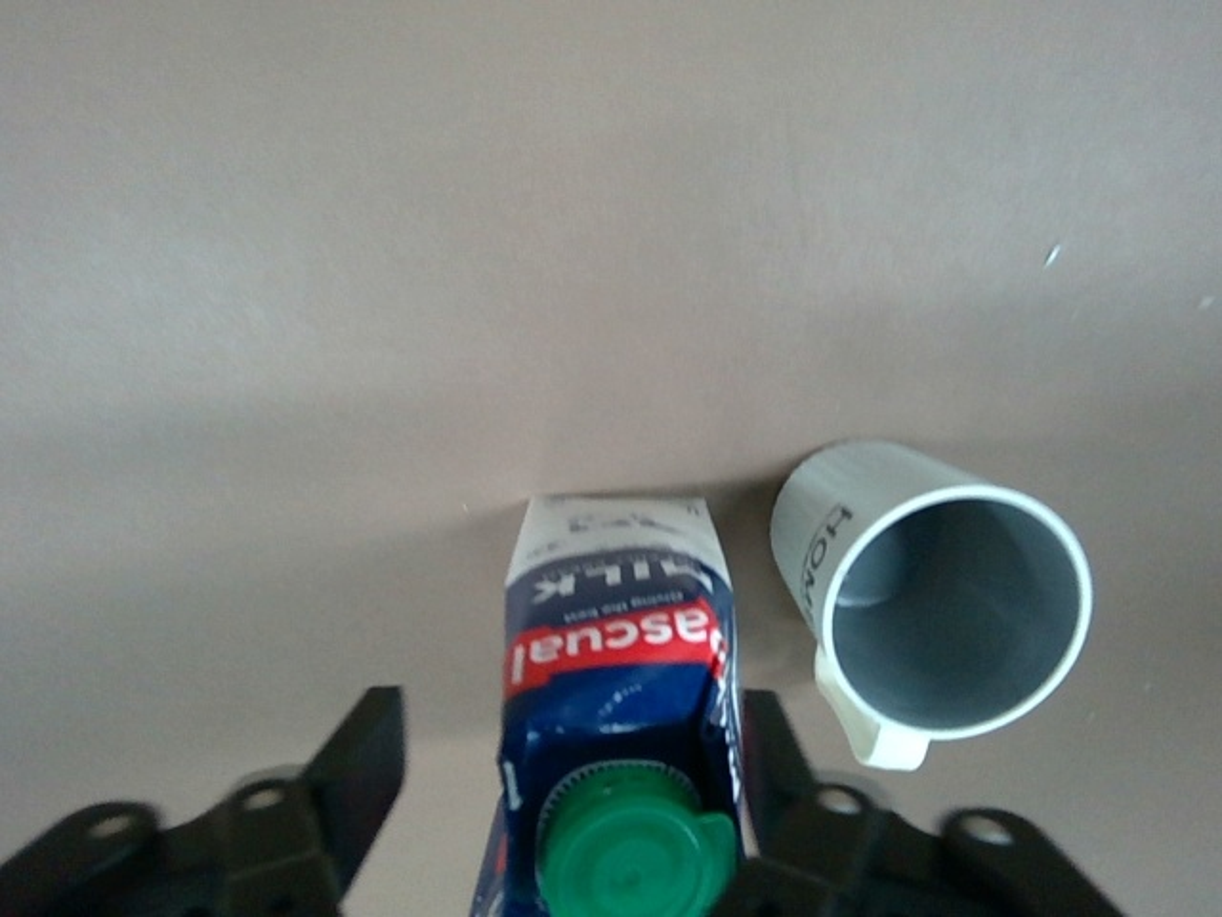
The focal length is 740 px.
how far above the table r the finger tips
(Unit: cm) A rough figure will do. The tool tip's height over the table is 16 centimetres.
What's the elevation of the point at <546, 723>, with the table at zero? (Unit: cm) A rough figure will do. The point at <546, 723> is 19 centimetres above the table.
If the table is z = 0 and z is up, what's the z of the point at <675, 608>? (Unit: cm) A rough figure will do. The point at <675, 608> is 16 centimetres above the table.
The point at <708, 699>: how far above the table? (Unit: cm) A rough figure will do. Relative to the table, the height of the point at <708, 699> is 18 centimetres.
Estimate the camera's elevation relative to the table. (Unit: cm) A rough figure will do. The lens's height over the table is 31 centimetres.
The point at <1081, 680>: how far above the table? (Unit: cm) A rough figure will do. Measured up from the table, the point at <1081, 680> is at 0 centimetres.
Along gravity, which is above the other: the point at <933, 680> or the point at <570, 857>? Of the point at <933, 680> and the point at <570, 857>, the point at <570, 857> is higher.
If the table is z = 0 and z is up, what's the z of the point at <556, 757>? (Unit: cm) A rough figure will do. Relative to the table, the height of the point at <556, 757> is 19 centimetres.
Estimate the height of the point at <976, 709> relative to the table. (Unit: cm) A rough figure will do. Relative to the table, the height of the point at <976, 709> is 9 centimetres.
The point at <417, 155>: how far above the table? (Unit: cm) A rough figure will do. Measured up from the table, the point at <417, 155> is at 0 centimetres.
